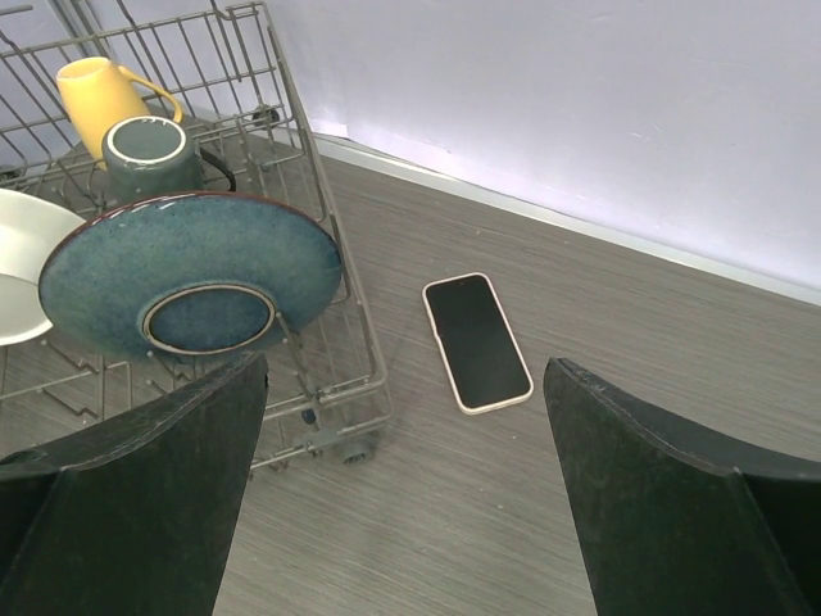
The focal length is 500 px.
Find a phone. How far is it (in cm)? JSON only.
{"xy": [489, 375], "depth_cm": 49.2}
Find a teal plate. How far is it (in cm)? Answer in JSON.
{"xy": [186, 275], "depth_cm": 32.9}
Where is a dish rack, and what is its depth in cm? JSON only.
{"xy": [214, 57], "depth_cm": 65.2}
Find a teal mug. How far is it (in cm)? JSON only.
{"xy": [149, 153], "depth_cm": 48.1}
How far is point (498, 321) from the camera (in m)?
0.52
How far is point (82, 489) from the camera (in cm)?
6.7
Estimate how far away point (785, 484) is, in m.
0.05
